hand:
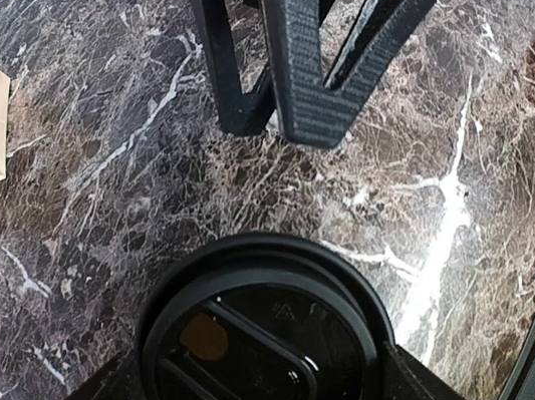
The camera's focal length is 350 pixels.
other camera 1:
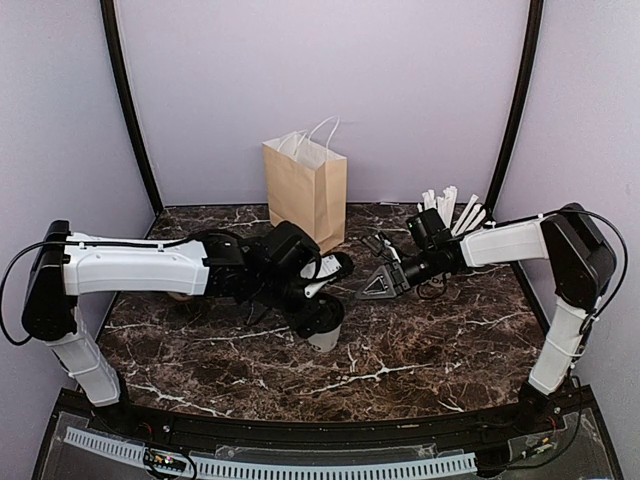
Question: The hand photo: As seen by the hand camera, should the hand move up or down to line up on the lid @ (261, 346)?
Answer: up

